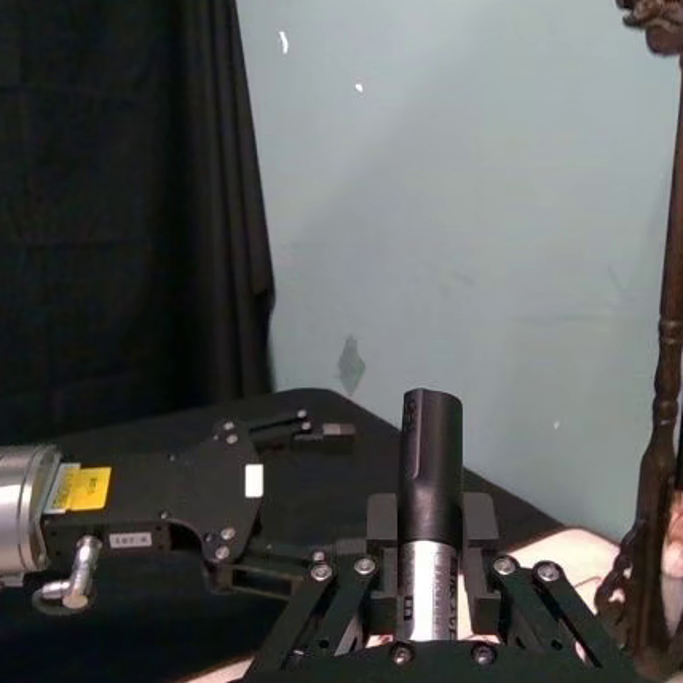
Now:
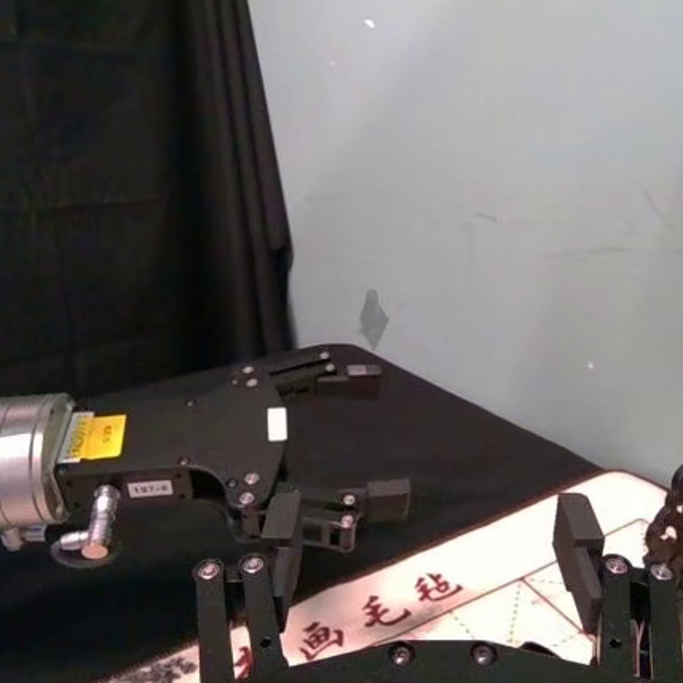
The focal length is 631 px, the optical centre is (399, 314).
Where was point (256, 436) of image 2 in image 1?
[233, 492]
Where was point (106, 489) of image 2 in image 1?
[88, 539]
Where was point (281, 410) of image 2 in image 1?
[258, 467]
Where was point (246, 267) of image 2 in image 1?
[229, 308]
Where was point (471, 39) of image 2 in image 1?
[453, 112]
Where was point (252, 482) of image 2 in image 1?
[228, 537]
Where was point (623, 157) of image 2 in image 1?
[588, 233]
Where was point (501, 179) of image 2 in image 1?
[477, 243]
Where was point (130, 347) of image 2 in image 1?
[109, 383]
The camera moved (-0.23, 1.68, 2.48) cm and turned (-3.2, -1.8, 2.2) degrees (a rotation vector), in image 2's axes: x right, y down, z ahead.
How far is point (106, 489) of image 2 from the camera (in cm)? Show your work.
Same point in image 1: (88, 539)
Lens distortion: small
With the camera's turn undone = (88, 539) rotated by (3.2, 1.8, -2.2) degrees = (126, 508)
Parallax in x = 126 − 106 = 20 px
Pixels from centre = 126 − 399 = -273 px
Depth = (focal length × move right − pixels from centre × move ahead) ÷ parallax = (631 × (-0.23) − (-273) × 2.48) ÷ 20 = (-145.13 − (-677.04)) ÷ 20 = 531.91 ÷ 20 = 26.6 cm
